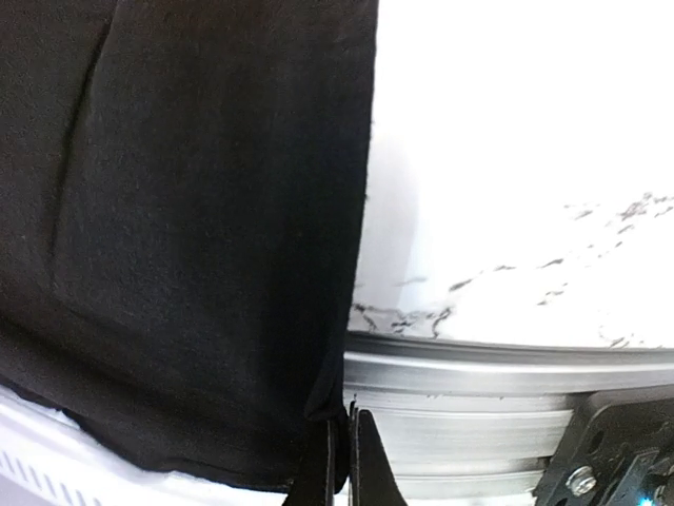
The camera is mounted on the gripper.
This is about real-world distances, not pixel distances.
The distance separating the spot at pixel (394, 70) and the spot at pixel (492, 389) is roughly 0.10 meters.
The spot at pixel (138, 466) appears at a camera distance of 0.11 meters.
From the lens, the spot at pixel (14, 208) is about 0.09 meters away.
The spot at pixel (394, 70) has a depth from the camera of 0.08 meters.
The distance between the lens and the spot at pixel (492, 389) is 0.10 meters.
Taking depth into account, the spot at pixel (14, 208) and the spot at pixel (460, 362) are 0.15 meters apart.
